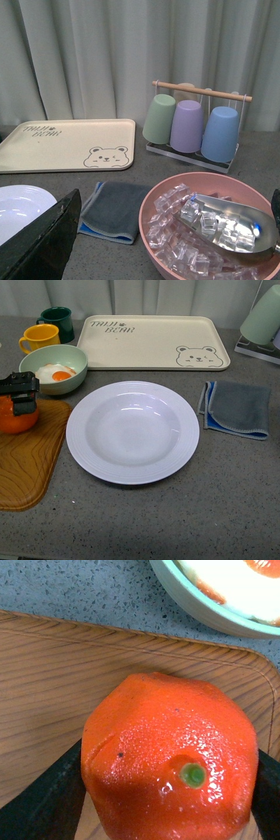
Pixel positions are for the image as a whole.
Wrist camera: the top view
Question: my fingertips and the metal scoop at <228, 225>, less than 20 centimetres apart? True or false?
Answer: false

